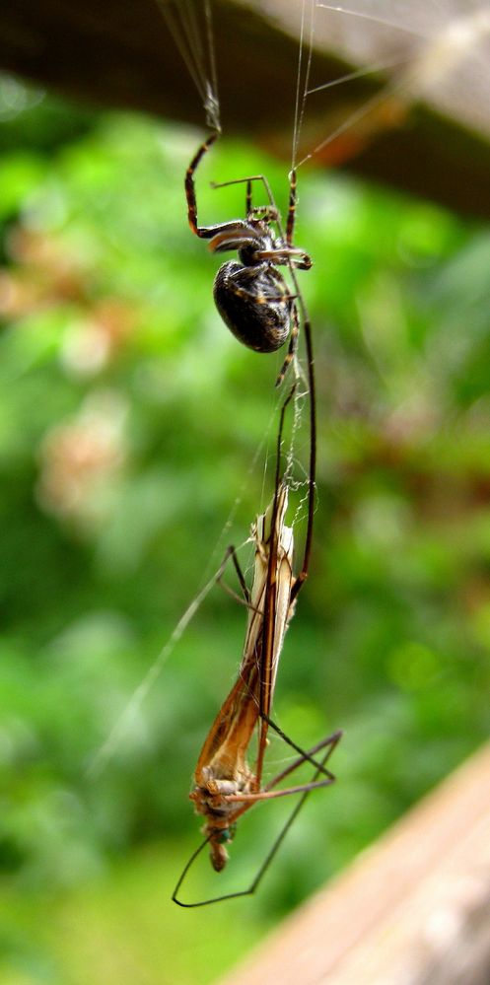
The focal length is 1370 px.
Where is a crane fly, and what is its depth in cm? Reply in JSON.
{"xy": [255, 703], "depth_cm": 9.9}
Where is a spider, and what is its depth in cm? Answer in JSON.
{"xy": [256, 265], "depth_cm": 10.1}
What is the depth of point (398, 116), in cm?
12.8
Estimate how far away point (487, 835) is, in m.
0.123
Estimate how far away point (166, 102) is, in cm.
12.2
